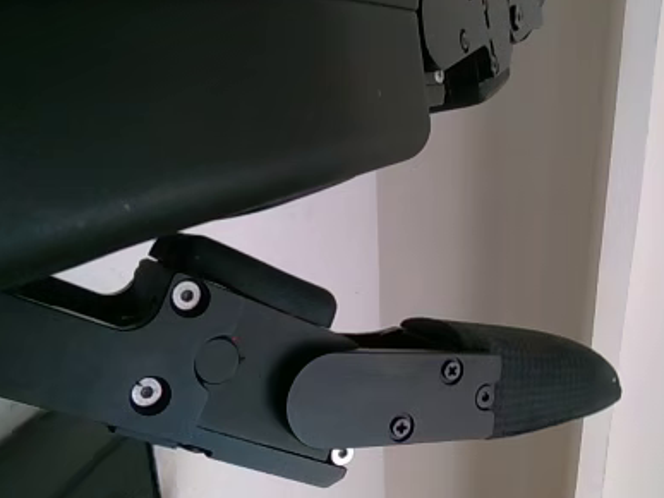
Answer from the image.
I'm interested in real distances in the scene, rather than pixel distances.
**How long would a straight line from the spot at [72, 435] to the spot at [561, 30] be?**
45.2 centimeters.

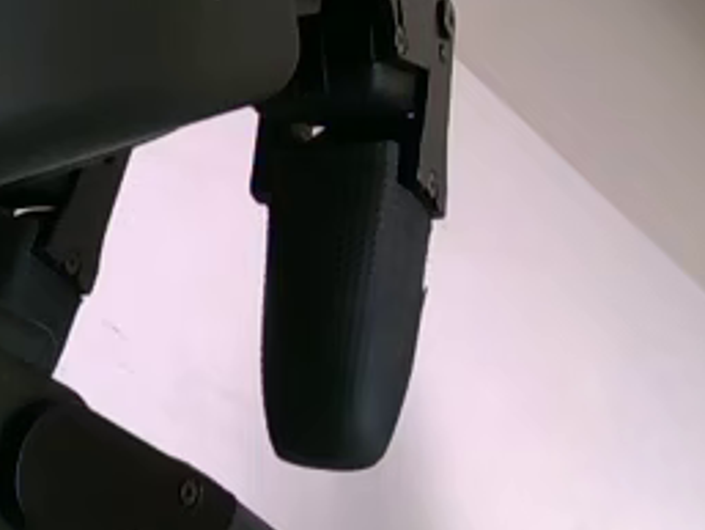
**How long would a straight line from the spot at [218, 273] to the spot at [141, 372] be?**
5.8 centimeters.

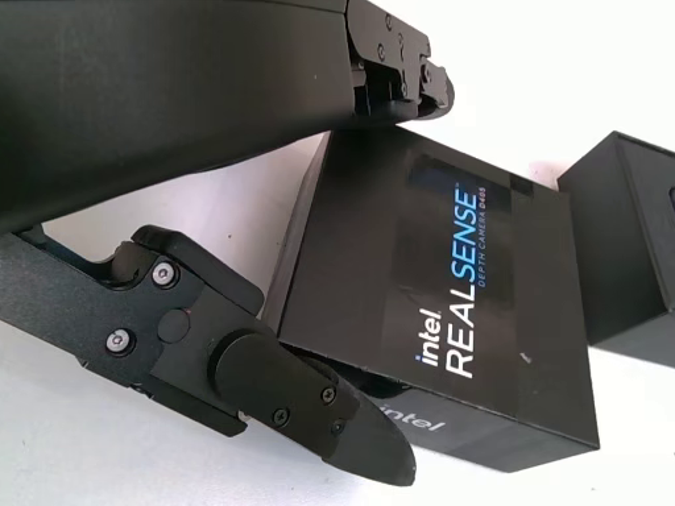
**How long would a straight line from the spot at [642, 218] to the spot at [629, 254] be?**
1.4 centimeters.

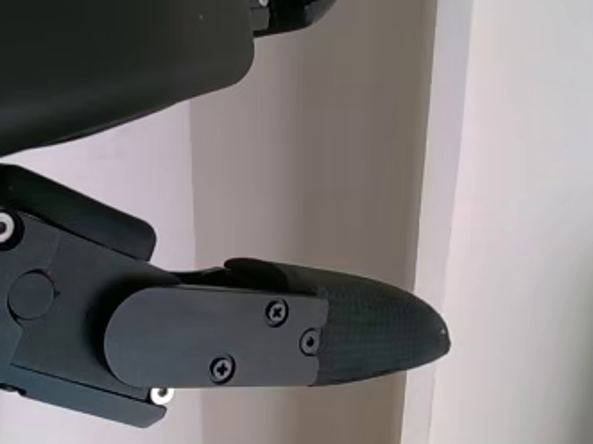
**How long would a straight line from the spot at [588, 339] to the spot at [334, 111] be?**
28.0 centimeters.

